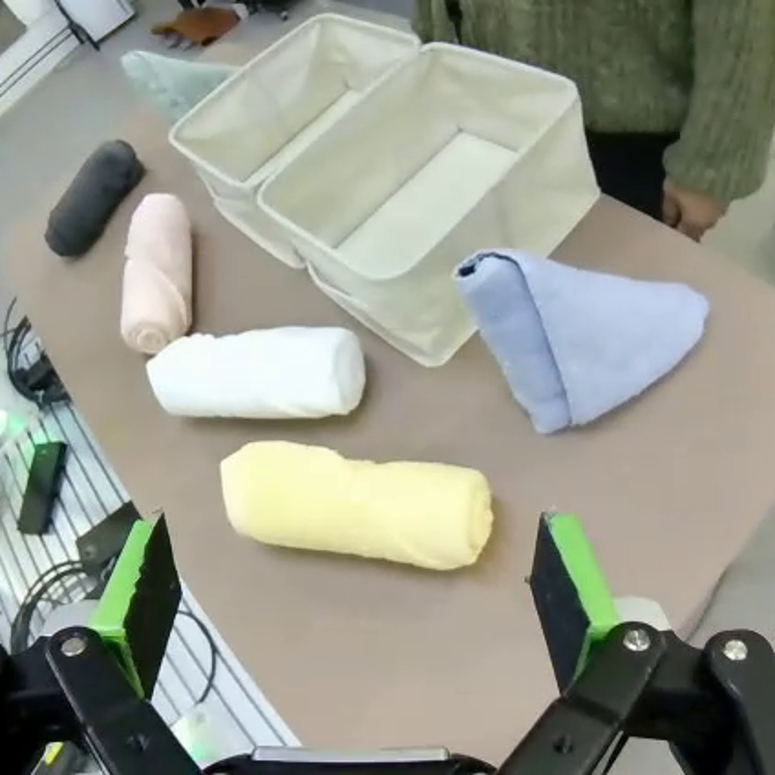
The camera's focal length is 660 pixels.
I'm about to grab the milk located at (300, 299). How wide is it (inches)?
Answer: I'd need a view that shows the milk, and this one doesn't.
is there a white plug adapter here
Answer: nope
